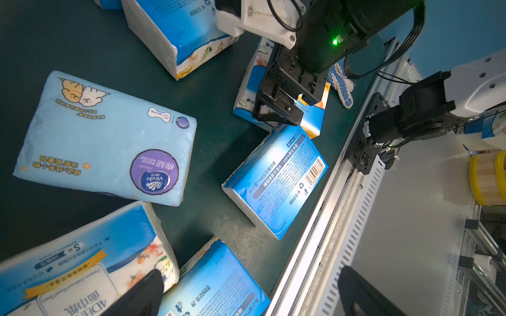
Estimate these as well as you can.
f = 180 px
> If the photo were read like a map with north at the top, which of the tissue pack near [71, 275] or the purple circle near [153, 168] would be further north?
the purple circle
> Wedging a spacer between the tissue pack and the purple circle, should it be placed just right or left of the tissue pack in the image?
right
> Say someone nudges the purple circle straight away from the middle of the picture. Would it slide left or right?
left
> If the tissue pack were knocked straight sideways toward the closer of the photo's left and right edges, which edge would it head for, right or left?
left
